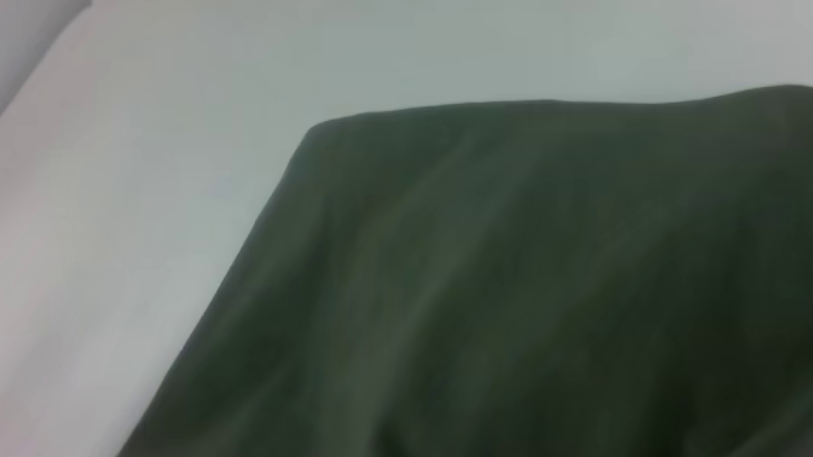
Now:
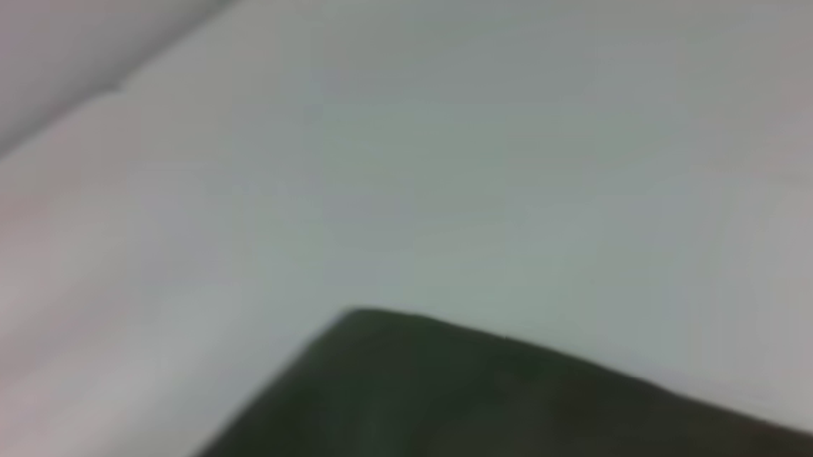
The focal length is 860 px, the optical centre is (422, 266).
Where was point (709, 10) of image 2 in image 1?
out of view
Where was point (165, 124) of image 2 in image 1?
[132, 20]
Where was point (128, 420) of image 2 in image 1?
[162, 276]
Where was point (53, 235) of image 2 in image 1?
[66, 150]
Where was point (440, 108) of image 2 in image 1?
out of view
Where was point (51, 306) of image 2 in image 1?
[80, 208]
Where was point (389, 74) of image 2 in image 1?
out of view
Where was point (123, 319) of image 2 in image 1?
[138, 200]
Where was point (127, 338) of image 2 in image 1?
[145, 213]
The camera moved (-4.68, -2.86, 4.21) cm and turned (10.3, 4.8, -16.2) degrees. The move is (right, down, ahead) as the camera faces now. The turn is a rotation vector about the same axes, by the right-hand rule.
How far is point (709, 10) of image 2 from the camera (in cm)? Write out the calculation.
Same point in image 1: out of view, so can't triangulate
Depth ~ 51.6 cm
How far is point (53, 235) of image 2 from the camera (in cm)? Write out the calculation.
Same point in image 1: (66, 150)
Lens distortion: small
With the camera's turn undone = (66, 150) rotated by (-10.3, -4.8, 16.2) degrees = (13, 195)
Parallax in x = 13 - 53 = -40 px
Pixels from centre = 13 - 422 = -409 px
Depth = (focal length * move right - pixels from centre * move ahead) / parallax = (860 * (-4.68) - (-409) * 4.21) / (-40) = (-4024.8 - (-1721.89)) / (-40) = -2302.91 / (-40) = 57.6 cm
